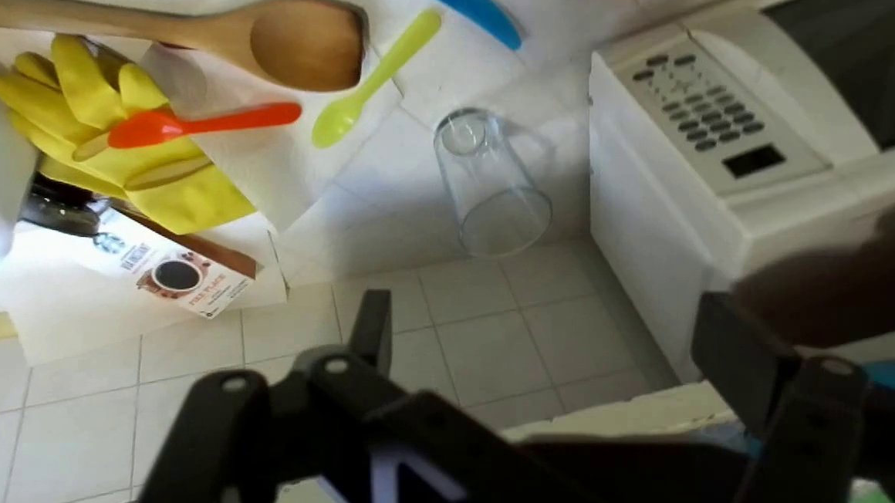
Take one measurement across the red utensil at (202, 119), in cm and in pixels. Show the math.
True size ≈ 15.1 cm
Endpoints: (108, 134), (300, 105)
Apparent size = sqrt((300 - 108)^2 + (134 - 105)^2) = 194 px
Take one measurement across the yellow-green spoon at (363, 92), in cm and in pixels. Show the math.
True size ≈ 15.7 cm
Endpoints: (313, 143), (440, 16)
Apparent size = sqrt((440 - 313)^2 + (143 - 16)^2) = 180 px
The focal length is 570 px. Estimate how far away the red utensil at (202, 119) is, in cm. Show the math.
Depth = focal length * true size / apparent size = 570 * 15.1 / 194 = 44.4 cm
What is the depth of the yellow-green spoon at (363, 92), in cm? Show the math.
Depth = focal length * true size / apparent size = 570 * 15.7 / 180 = 49.7 cm
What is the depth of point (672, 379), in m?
0.632
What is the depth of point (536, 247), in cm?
74.9
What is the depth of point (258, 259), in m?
0.632
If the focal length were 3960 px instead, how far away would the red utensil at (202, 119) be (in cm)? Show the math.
Depth = focal length * true size / apparent size = 3960 * 15.1 / 194 = 308.2 cm
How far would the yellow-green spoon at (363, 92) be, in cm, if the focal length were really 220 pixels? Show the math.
Depth = focal length * true size / apparent size = 220 * 15.7 / 180 = 19.2 cm
